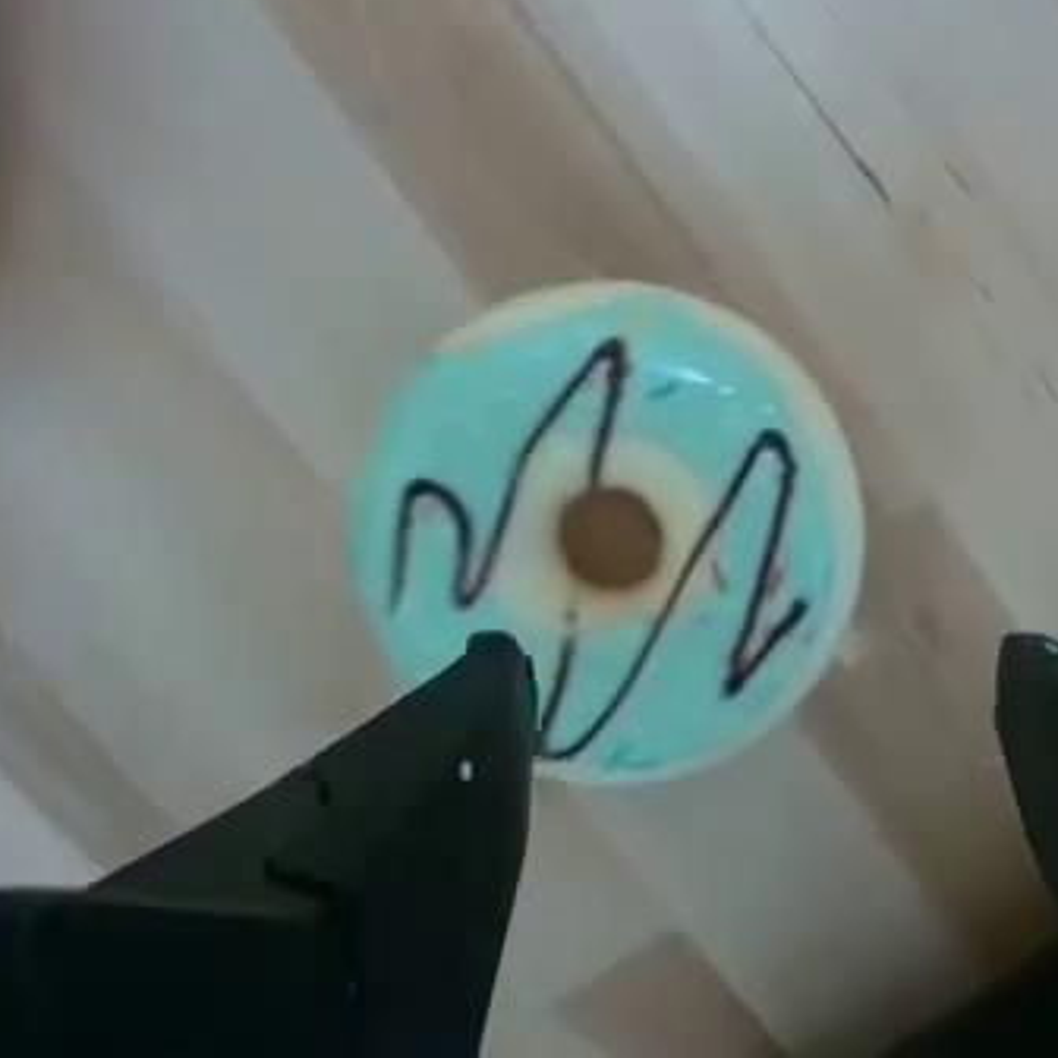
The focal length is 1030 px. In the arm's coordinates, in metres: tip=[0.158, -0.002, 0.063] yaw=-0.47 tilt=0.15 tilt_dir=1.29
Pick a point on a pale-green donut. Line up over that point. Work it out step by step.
Pale-green donut: at (606, 540)
Spot straight below the gripper: (749, 554)
Offset right in the image ≈ -0.022 m
Offset up in the image ≈ 0.001 m
Image right, in the arm's axes = (cos(yaw), sin(yaw)) = (cos(-0.47), sin(-0.47)) = (0.892, -0.453)
Image up, in the arm's axes = (-sin(yaw), cos(yaw)) = (0.453, 0.892)
Move = offset right * image right + offset up * image up = -0.022 * (0.892, -0.453) + 0.001 * (0.453, 0.892) = (-0.019, 0.011) m
Goal = tip + move = (0.158, -0.002) + (-0.019, 0.011) = (0.139, 0.009) m
Distance to move = sqrt((-0.019)^2 + 0.011^2) = 0.022 m
Already lined up (within 0.02 m)? 0.022 >= 0.02, so no
